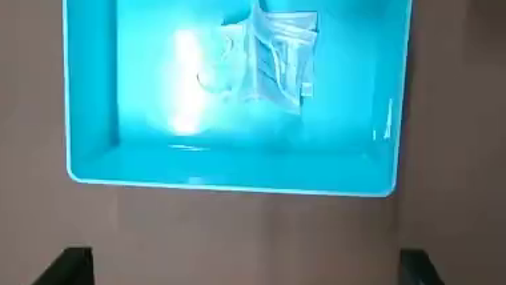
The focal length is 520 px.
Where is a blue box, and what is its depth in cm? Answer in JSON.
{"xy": [87, 67], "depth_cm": 52.0}
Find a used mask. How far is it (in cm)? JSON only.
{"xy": [262, 55], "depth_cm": 55.5}
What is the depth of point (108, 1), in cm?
55.7
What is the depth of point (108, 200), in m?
0.610
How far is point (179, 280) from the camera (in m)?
0.625
